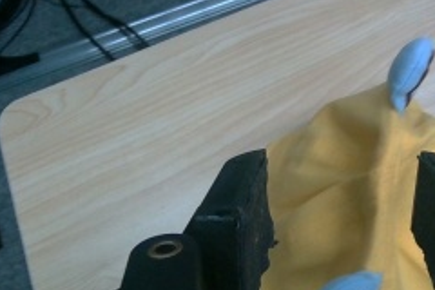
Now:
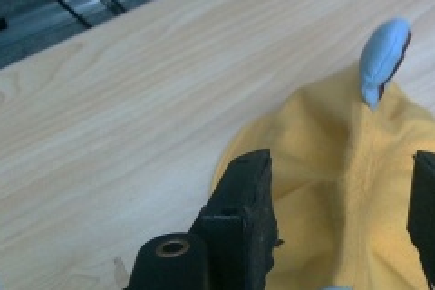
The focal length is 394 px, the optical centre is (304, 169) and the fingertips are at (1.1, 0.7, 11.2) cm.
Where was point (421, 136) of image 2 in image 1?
out of view
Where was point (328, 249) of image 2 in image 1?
[358, 240]
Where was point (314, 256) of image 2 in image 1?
[343, 248]
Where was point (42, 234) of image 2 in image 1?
[76, 237]
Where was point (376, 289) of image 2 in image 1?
[401, 280]
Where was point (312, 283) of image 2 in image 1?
[342, 270]
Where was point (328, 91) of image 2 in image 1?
[357, 103]
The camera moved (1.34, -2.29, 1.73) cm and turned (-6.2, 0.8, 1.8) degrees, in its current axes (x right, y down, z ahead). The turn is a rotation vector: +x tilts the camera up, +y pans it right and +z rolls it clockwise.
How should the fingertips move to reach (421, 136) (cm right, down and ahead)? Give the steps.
In image 1: out of view, so can't triangulate
Depth: about 17.9 cm
Right of the camera = (x - centre x) * depth / focal length = (421 - 304) * 17.9 / 394 = 5.3 cm
Down from the camera = (y - centre y) * depth / focal length = (136 - 169) * 17.9 / 394 = -1.5 cm
Offset = (right, down, depth) - fingertips = (5.3, -1.5, 17.9) - (1.1, 0.7, 11.2) = (4.2, -2.2, 6.7) cm
Would the fingertips close on that exact spot? no
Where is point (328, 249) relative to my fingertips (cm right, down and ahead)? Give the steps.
In image 1: (358, 240)
Lens distortion: small
Corrected for the turn = (358, 240) rotated by (6.2, -0.8, -1.8) degrees = (353, 195)
Shift in y = 195 - 249 = -54 px
Pixels from centre = 195 - 169 = 26 px
Depth = (focal length * move down - pixels from centre * move ahead) / shift = (394 * (-2.29) - 26 * 1.73) / (-54) = (-902.26 - 44.98) / (-54) = -947.24 / (-54) = 17.5 cm
Right of the camera = (x - centre x) * depth / focal length = (328 - 304) * 17.5 / 394 = 1.1 cm
Down from the camera = (y - centre y) * depth / focal length = (249 - 169) * 17.5 / 394 = 3.6 cm
Offset = (right, down, depth) - fingertips = (1.1, 3.6, 17.5) - (1.1, 0.7, 11.2) = (0.0, 2.9, 6.3) cm
Would the fingertips close on that exact spot? no
